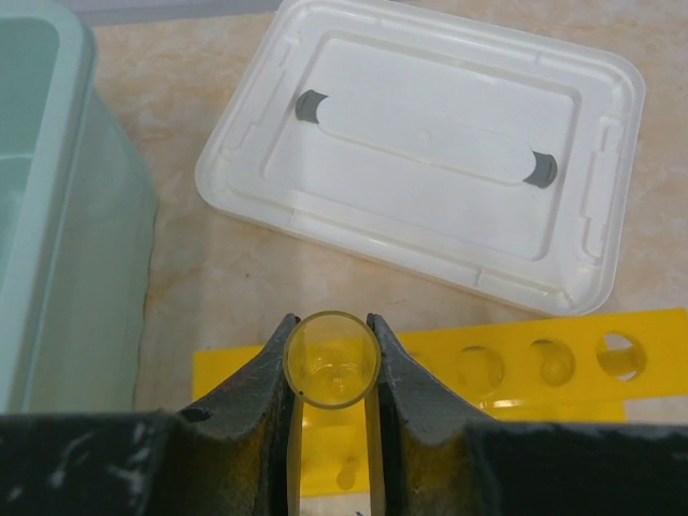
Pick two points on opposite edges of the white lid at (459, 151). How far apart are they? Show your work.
True span ~ 29.6 cm
Edge pixels: (235, 92), (626, 195)
Apparent span = sqrt((626 - 235)**2 + (195 - 92)**2) = 404 px
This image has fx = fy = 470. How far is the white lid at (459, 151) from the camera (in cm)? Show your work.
Depth = focal length * true span / apparent span = 470 * 29.6 / 404 = 34.4 cm
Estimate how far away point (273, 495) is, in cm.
8.3
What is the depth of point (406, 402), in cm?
8.2
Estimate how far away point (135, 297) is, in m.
0.295
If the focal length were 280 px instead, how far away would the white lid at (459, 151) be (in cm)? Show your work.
Depth = focal length * true span / apparent span = 280 * 29.6 / 404 = 20.5 cm
